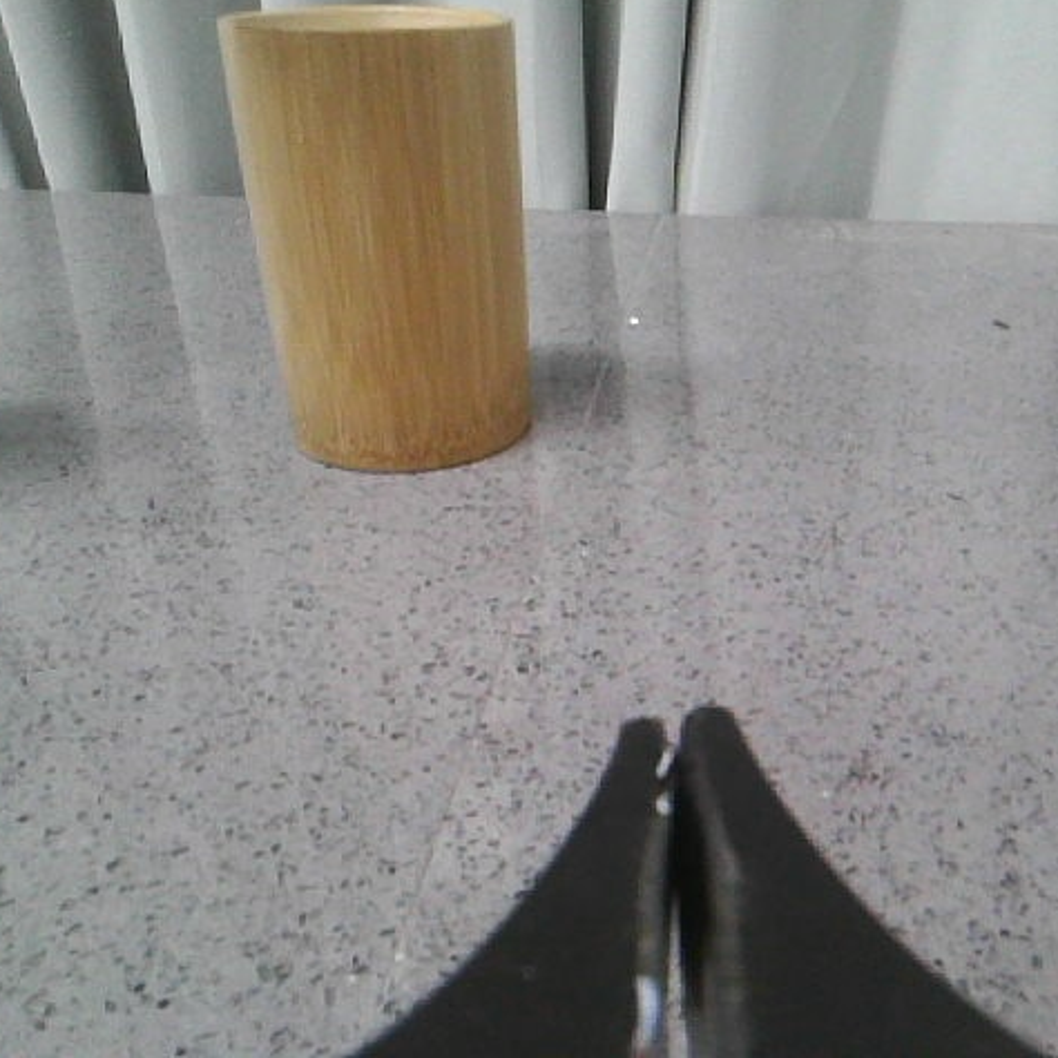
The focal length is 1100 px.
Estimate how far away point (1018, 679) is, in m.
0.257
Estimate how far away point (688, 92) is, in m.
0.644
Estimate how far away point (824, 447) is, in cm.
37.2
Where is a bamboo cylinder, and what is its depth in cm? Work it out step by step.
Location: (380, 237)
Endpoints: (256, 238), (523, 225)
Size in the image = √((523 − 256)² + (238 − 225)²) = 267 px
Real size ≈ 7.9 cm
Distance from the camera = focal length × real size ÷ size in the image = 1100 × 7.9 ÷ 267 = 32.5 cm
